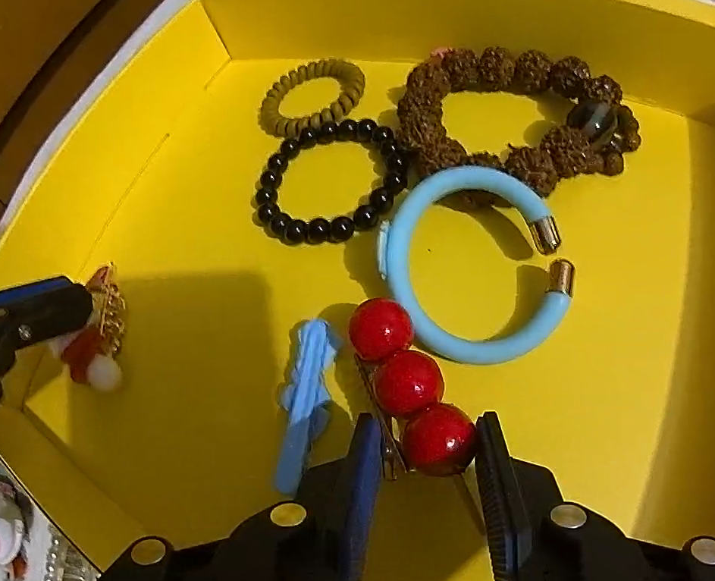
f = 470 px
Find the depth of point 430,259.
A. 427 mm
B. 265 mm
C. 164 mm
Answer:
C.
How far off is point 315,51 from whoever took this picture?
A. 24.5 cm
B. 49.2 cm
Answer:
A.
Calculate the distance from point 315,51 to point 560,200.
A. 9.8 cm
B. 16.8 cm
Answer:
B.
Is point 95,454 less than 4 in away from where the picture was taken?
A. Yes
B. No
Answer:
B.
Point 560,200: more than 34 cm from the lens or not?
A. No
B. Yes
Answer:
A.
